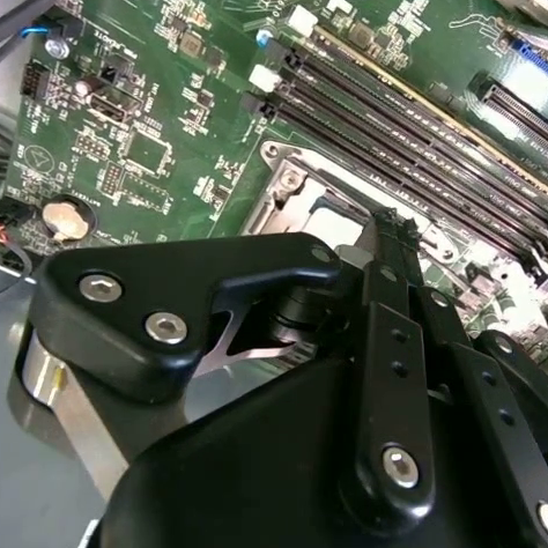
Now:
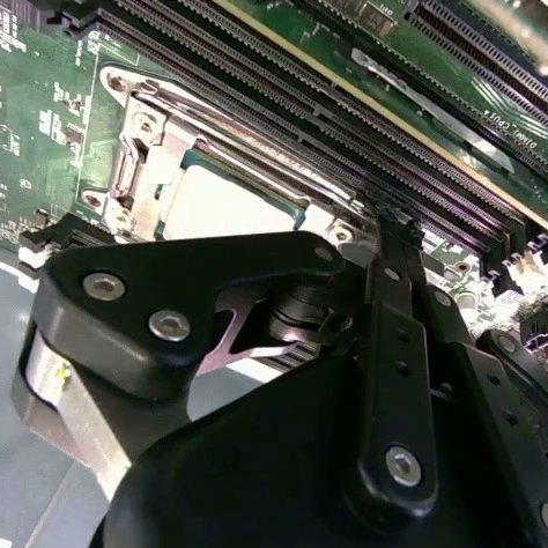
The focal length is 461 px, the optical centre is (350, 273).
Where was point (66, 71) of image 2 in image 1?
[232, 146]
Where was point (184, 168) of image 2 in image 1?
[312, 211]
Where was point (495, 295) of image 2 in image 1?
[538, 285]
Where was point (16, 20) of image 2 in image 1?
[209, 113]
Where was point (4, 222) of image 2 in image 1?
hidden
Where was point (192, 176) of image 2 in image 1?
[317, 216]
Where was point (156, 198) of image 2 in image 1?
hidden
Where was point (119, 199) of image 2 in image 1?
hidden
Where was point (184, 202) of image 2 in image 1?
hidden
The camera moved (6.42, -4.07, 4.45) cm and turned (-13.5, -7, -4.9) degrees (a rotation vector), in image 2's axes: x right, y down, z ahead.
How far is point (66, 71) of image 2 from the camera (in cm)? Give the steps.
Match in image 1: (232, 146)
Lens distortion: small
Without the rotation = (232, 146) rotated by (13.5, 7, 4.9) degrees = (299, 15)
Parallax in x = 299 - 66 = 233 px
Pixels from centre = 299 - 350 = -51 px
Depth = (focal length * move right - pixels from centre * move ahead) / parallax = (461 * 6.42 - (-51) * 4.45) / 233 = (2959.62 - (-226.95)) / 233 = 3186.57 / 233 = 13.7 cm
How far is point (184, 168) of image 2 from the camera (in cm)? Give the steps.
Match in image 1: (312, 211)
Lens distortion: small
Without the rotation = (312, 211) rotated by (13.5, 7, 4.9) degrees = (379, 94)
Parallax in x = 379 - 184 = 195 px
Pixels from centre = 379 - 350 = 29 px
Depth = (focal length * move right - pixels from centre * move ahead) / parallax = (461 * 6.42 - 29 * 4.45) / 195 = (2959.62 - 129.05) / 195 = 2830.57 / 195 = 14.5 cm
